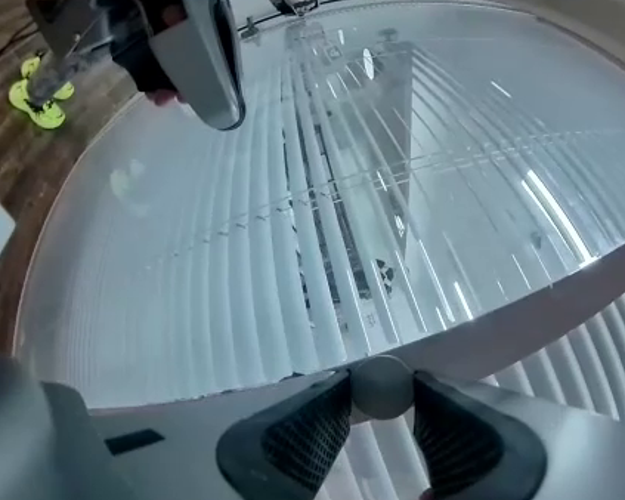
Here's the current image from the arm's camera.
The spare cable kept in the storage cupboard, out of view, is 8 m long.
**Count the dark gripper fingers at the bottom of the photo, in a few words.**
Two gripper fingers.

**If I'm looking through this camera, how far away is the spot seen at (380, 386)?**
99 millimetres

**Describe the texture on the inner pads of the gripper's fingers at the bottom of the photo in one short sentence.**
The pads are covered in a fine, grid-like texture.

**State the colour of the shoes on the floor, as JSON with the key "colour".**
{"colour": "neon yellow"}

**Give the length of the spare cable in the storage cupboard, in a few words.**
8 m

